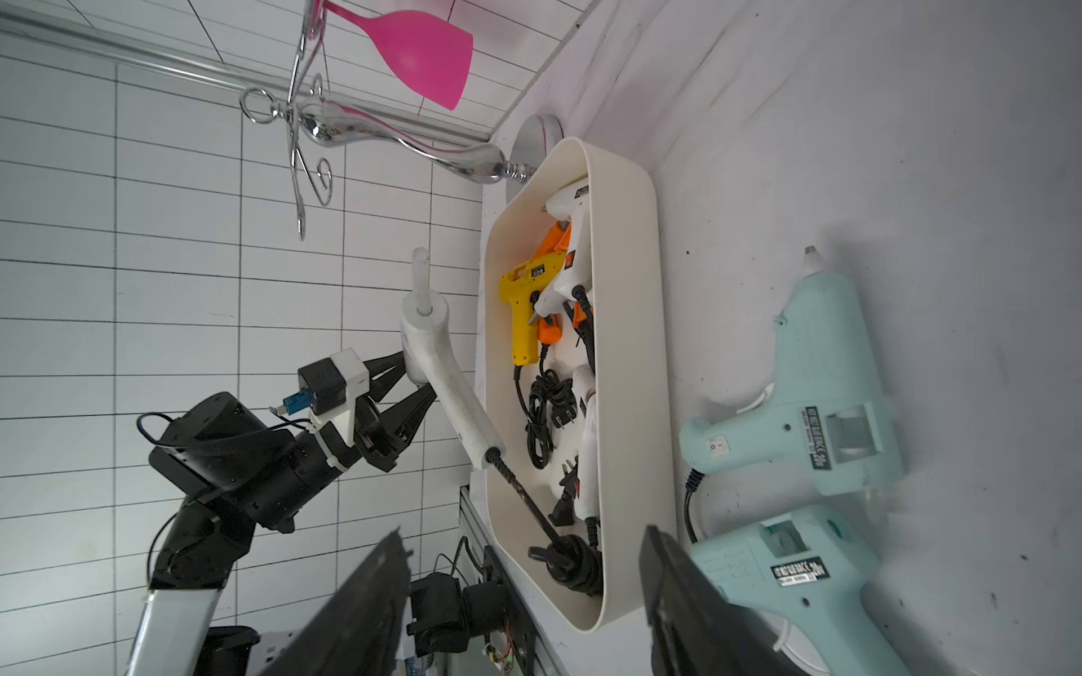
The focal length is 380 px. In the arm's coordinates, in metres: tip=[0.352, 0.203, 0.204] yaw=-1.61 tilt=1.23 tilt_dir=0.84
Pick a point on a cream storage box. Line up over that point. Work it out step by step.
Cream storage box: at (632, 350)
Spot straight below the gripper: (907, 494)
Offset right in the image ≈ -0.127 m
Offset up in the image ≈ 0.075 m
Image right, in the arm's axes = (cos(yaw), sin(yaw)) = (cos(-1.61), sin(-1.61)) = (-0.039, -0.999)
Image up, in the arm's axes = (-sin(yaw), cos(yaw)) = (0.999, -0.039)
Move = offset right × image right + offset up × image up = -0.127 × (-0.039, -0.999) + 0.075 × (0.999, -0.039) = (0.080, 0.124) m
Target = tip + move = (0.352, 0.203) + (0.080, 0.124) = (0.432, 0.327) m
Distance to move = √(0.080² + 0.124²) = 0.148 m
Lined up already (within 0.02 m)? 0.148 ≥ 0.02, so no
